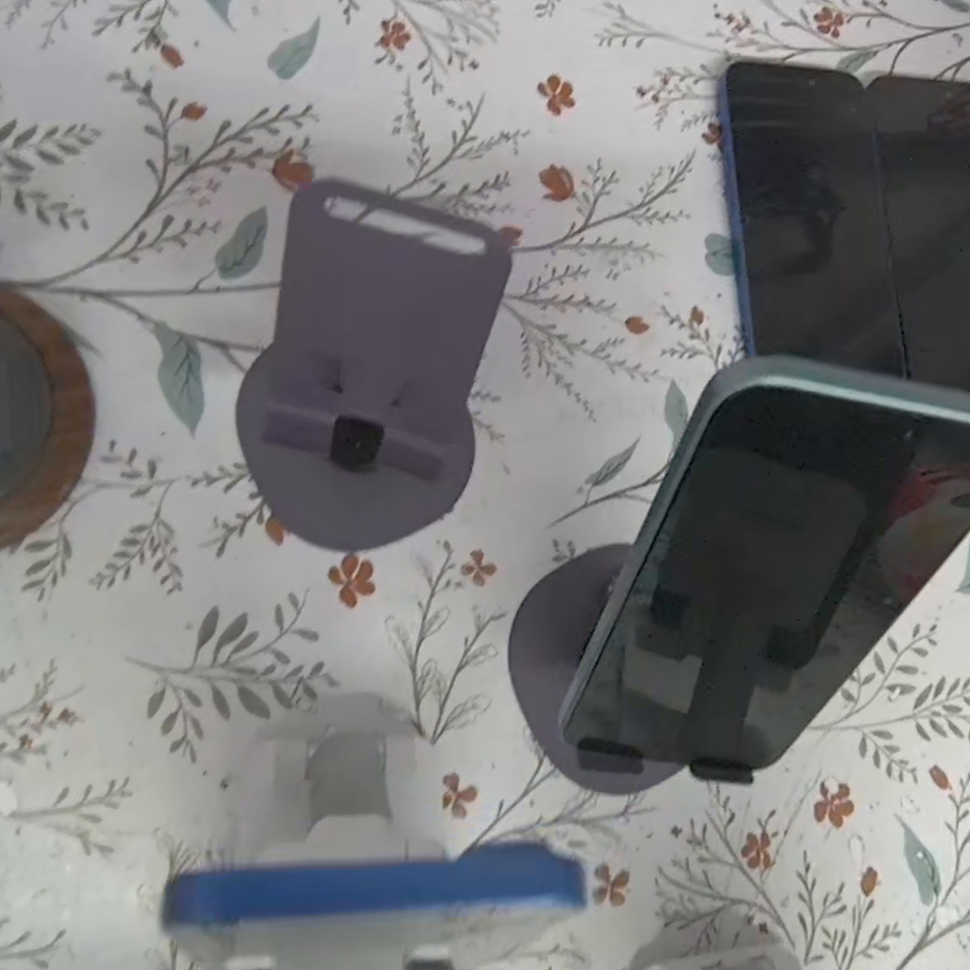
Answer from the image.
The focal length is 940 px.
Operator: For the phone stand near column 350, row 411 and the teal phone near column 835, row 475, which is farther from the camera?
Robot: phone stand
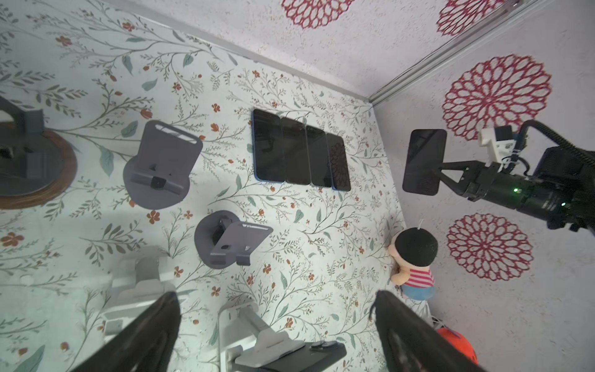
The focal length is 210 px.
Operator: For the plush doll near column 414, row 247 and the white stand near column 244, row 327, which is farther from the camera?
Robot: plush doll
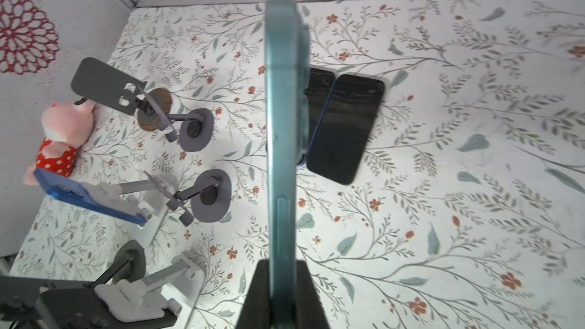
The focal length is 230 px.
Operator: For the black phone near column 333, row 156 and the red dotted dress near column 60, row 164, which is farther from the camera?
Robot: red dotted dress
